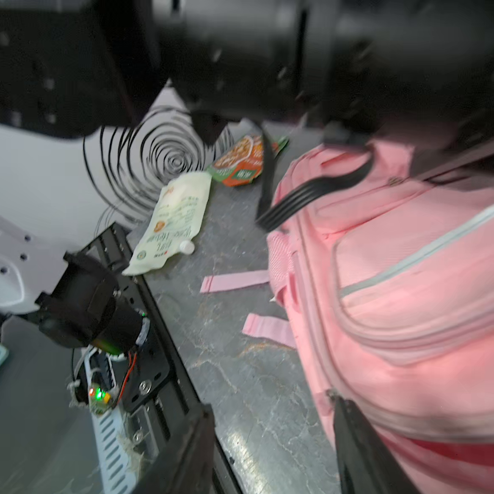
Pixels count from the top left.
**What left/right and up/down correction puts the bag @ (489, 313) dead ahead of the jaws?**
9 cm right; 1 cm up.

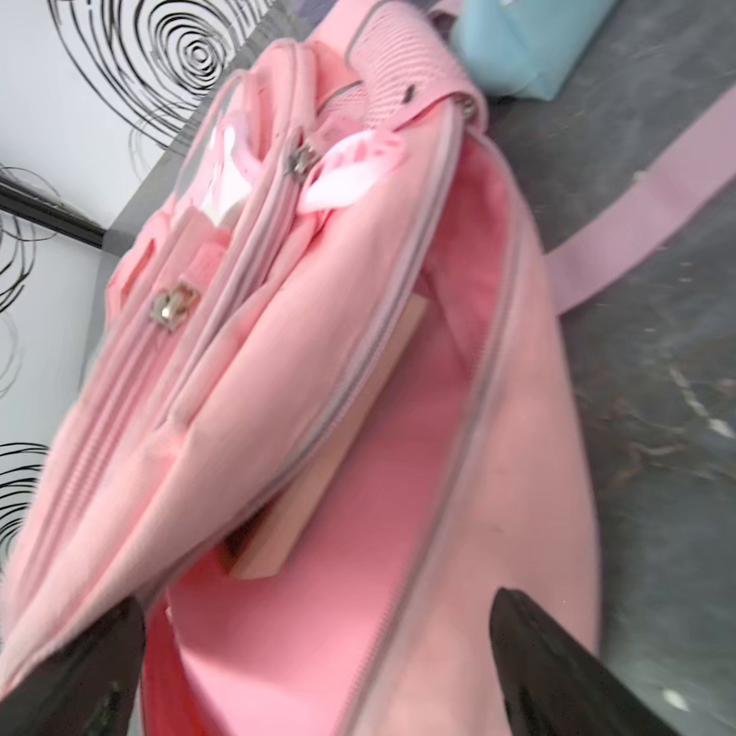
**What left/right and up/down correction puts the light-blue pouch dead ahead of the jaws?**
9 cm right; 12 cm up.

